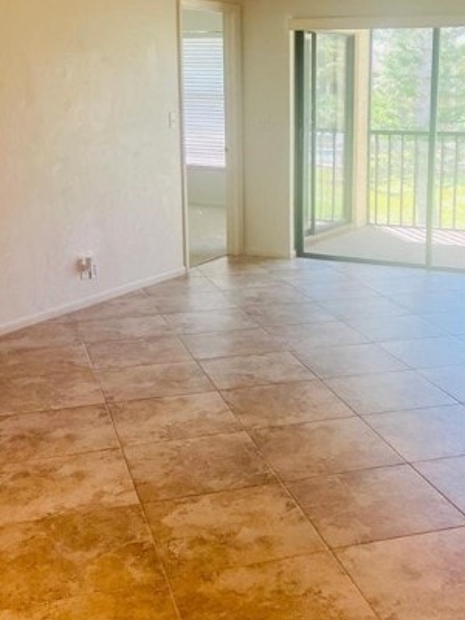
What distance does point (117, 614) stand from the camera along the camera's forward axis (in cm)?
236

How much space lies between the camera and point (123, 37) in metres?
5.41

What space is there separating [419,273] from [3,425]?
3721 millimetres

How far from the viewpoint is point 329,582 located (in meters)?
2.45

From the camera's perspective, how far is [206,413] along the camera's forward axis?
3.71 metres

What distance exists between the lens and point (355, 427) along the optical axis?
3515mm

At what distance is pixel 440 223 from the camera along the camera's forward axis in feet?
24.0

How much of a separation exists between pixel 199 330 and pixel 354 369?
1113 mm

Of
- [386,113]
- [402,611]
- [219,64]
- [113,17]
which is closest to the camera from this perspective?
[402,611]

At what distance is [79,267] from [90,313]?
0.32 metres

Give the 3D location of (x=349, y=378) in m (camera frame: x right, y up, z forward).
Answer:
(0.60, -0.35, 4.09)

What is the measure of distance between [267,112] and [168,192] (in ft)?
4.08

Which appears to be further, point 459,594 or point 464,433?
point 464,433

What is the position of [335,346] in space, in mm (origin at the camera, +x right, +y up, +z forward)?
(598, -208, 4589)

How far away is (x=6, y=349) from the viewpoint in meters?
4.65

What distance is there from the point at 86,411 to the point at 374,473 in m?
1.40

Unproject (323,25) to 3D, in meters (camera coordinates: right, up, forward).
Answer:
(0.72, 2.28, 6.23)

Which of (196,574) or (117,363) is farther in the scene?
(117,363)

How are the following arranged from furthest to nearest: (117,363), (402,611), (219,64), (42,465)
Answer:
(219,64), (117,363), (42,465), (402,611)

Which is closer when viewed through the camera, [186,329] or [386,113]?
[186,329]

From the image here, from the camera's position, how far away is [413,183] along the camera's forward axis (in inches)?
293

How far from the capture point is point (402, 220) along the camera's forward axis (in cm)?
785

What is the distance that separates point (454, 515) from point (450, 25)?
13.9ft
